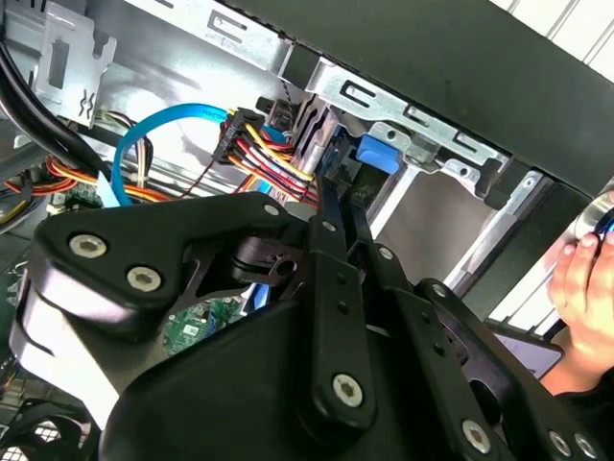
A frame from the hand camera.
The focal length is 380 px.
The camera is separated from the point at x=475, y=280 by 16.7 cm.
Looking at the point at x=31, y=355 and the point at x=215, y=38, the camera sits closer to the point at x=31, y=355.
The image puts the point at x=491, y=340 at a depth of 10.4 cm.
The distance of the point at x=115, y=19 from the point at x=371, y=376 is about 29.0 cm.
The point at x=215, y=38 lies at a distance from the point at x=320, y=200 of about 6.3 cm.
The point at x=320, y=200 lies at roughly 13.8 cm from the camera.
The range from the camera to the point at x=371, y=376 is 6.9 cm.
